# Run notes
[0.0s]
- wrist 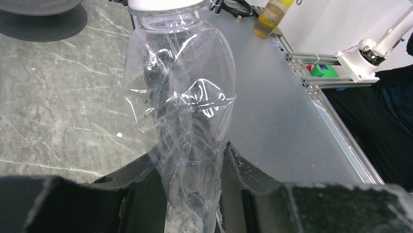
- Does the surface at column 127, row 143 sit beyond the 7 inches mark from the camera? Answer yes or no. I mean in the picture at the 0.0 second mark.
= Yes
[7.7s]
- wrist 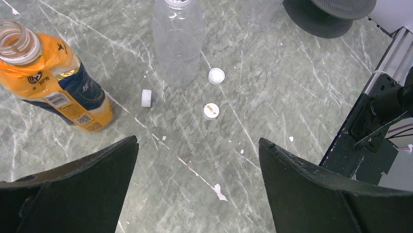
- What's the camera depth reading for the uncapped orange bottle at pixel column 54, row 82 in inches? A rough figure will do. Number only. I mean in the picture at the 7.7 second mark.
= 8
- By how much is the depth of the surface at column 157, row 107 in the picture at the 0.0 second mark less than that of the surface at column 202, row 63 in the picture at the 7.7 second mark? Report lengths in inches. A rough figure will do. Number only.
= 13
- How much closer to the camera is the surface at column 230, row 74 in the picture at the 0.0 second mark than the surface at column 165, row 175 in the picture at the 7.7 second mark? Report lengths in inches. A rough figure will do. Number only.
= 10
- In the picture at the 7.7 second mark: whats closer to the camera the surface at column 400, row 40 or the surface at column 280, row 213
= surface at column 280, row 213
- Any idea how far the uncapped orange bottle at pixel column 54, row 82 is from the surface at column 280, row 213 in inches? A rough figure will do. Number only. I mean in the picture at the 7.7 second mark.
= 9
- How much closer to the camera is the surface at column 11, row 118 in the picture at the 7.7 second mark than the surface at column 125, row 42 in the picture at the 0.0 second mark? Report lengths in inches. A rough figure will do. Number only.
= 8
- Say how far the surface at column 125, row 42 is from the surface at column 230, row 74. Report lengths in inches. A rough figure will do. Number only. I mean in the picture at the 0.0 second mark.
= 20
